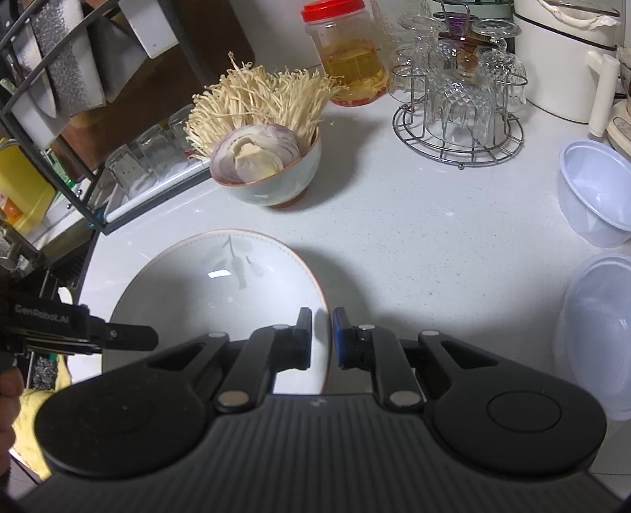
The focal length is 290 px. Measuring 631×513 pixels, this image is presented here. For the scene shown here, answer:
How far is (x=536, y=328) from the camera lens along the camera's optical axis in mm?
166

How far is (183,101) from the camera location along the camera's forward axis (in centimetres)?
36.7

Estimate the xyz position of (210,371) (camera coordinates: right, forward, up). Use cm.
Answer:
(-3.0, 7.1, -3.5)

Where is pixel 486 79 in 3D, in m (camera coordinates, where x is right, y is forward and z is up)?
(0.157, 0.211, 0.153)

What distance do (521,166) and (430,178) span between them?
111 millimetres

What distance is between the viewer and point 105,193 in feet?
1.610

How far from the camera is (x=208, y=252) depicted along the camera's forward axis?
20.6cm

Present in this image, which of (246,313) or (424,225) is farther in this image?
(424,225)

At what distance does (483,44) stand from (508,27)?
107mm

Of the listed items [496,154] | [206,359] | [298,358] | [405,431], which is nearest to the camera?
[405,431]

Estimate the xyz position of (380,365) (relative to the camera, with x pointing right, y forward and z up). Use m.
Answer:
(0.016, 0.071, -0.032)

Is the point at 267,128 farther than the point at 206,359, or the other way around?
the point at 267,128

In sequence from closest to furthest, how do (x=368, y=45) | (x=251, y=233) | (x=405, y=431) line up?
(x=405, y=431)
(x=251, y=233)
(x=368, y=45)

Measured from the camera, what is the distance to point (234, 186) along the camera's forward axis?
0.821ft

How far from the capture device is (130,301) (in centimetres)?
18.3

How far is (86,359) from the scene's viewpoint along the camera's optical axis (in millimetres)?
260

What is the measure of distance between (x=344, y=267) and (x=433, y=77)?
201 mm

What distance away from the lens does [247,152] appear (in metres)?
0.232

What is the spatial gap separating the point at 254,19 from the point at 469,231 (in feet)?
1.406

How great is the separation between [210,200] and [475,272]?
316 millimetres

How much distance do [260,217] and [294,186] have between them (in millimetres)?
66

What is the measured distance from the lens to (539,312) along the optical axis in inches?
6.75

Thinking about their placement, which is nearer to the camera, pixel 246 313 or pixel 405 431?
pixel 405 431
